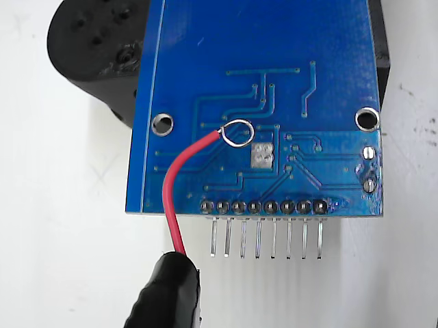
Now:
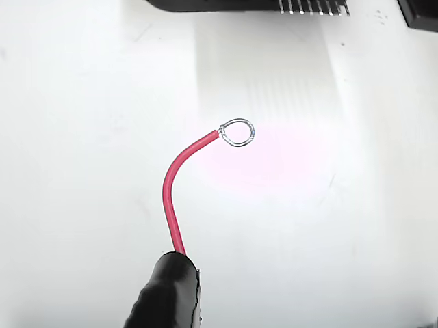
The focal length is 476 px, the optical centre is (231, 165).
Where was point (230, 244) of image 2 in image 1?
out of view
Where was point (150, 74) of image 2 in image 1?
[114, 234]
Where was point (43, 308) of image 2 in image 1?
out of view
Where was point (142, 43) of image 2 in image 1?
[106, 184]
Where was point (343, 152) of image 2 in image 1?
out of view
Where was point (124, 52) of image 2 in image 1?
[87, 197]
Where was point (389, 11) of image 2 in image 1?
out of view
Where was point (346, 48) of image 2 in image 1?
hidden
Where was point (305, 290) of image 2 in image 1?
out of view
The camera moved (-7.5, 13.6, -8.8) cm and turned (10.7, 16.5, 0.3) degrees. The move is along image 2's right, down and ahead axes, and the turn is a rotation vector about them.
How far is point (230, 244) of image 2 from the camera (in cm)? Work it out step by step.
In image 1: out of view, so can't triangulate
Estimated depth ≈ 24.9 cm
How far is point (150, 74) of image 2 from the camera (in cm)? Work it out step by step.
In image 1: (114, 234)
Lens distortion: too large to triangulate
Estimated depth ≈ 29.1 cm
